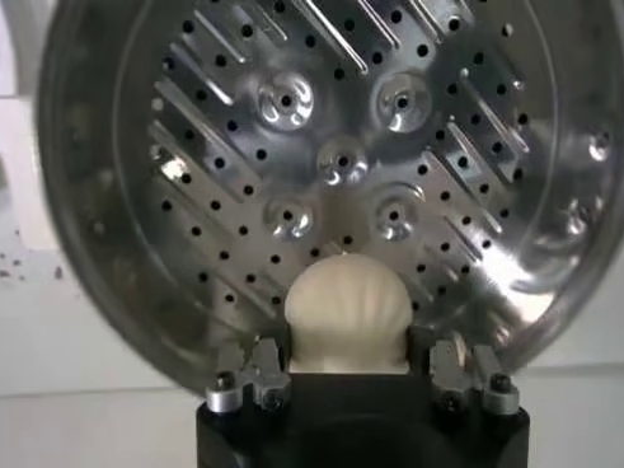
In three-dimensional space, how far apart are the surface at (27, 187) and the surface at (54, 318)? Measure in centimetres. About 31.7 centimetres, straight-line.
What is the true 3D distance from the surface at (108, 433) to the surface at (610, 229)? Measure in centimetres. Estimated: 48.4 centimetres.
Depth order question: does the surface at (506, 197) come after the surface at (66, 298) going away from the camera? no
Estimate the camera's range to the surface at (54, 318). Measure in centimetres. Its depth is about 46.9 centimetres.
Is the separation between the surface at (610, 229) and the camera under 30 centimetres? yes
